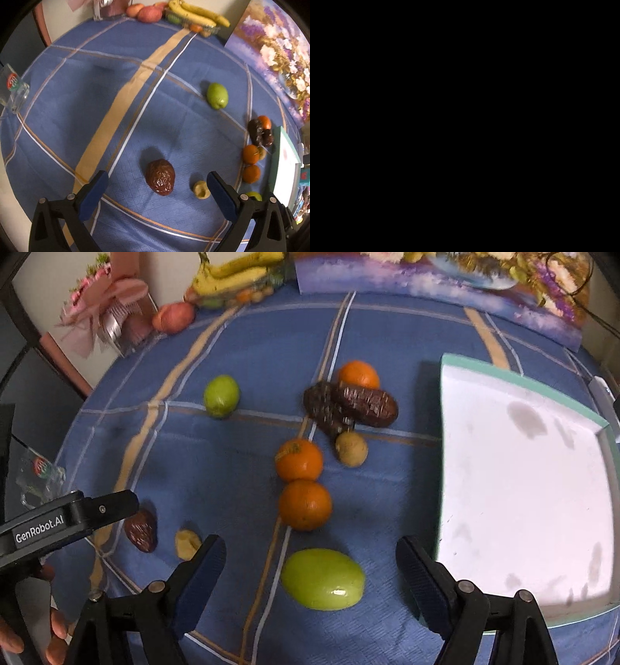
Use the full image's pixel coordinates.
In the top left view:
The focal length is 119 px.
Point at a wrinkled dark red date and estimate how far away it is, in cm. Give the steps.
Location: (160, 179)
Endpoints: (145, 181), (175, 174)
Span in pixels = √((175 − 145)² + (181 − 174)²) = 31 px
Physical span ≈ 3.3 cm
Depth = focal length × physical span / span in pixels = 119 × 3.3 / 31 = 12.7 cm
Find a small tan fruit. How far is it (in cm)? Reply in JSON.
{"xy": [201, 189], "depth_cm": 13.1}
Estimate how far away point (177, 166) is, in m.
0.147
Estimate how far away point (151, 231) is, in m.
0.119
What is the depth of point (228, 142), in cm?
16.8
